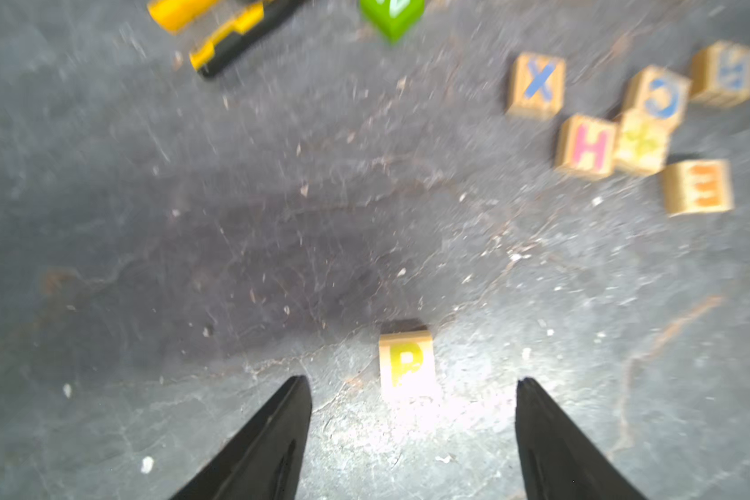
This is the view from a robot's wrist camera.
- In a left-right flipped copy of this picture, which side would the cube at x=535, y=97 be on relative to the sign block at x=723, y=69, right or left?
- right
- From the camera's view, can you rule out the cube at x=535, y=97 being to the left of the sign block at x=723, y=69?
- no
